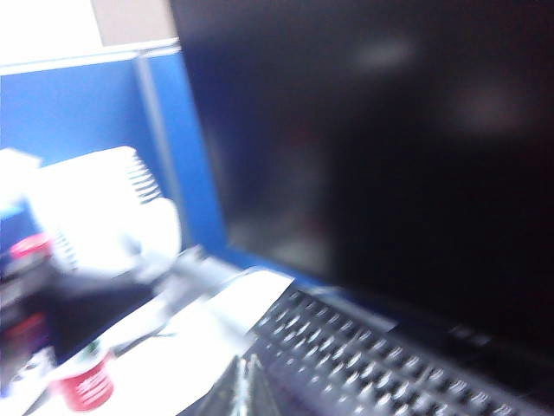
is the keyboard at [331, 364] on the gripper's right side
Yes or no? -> yes
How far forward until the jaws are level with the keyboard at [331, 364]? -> Around 8.5 in to go.
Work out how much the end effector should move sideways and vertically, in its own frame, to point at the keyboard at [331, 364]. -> Go 2.3 in right and 11.4 in down.
